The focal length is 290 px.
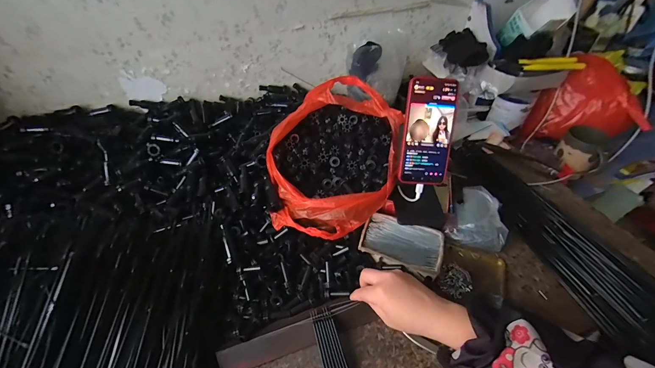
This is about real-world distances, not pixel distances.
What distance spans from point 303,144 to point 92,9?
1.460 feet

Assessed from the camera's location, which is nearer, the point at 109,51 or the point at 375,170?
the point at 375,170

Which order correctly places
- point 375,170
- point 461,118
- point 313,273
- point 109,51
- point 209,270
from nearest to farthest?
1. point 209,270
2. point 313,273
3. point 375,170
4. point 109,51
5. point 461,118

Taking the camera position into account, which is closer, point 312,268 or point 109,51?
point 312,268

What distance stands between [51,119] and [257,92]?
425mm

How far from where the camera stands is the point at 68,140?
55.2 cm

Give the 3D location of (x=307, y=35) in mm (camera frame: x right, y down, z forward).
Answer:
(-45, -342, 653)

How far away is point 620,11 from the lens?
2.765 ft

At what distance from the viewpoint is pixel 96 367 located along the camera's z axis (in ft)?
1.009

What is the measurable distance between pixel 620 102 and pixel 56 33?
119.6 centimetres

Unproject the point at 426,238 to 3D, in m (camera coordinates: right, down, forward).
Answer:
(0.168, 0.092, 0.486)

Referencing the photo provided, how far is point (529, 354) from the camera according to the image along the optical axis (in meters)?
0.272

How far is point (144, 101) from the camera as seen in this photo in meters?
0.631

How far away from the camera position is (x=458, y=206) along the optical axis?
0.508 metres

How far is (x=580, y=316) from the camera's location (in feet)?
1.369

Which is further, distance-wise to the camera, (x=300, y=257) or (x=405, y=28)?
(x=405, y=28)

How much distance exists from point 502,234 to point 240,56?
0.629 metres

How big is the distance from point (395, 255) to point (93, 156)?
0.605 meters

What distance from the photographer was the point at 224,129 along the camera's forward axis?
0.656 m

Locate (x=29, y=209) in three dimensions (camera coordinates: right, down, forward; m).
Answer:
(-0.505, 0.042, 0.478)

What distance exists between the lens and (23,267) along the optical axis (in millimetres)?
332

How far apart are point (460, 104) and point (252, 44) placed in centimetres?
50.0

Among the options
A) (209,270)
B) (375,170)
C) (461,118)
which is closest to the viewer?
(209,270)
